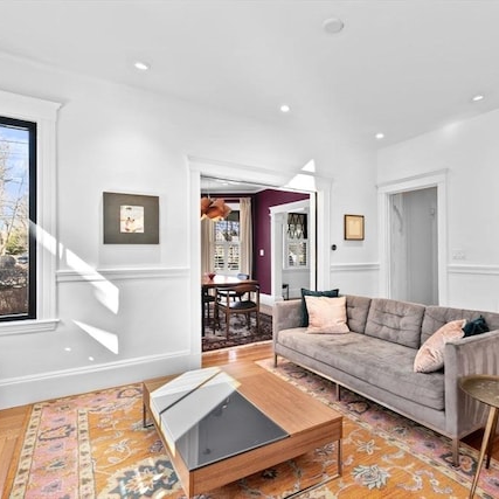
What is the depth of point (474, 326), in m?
2.443
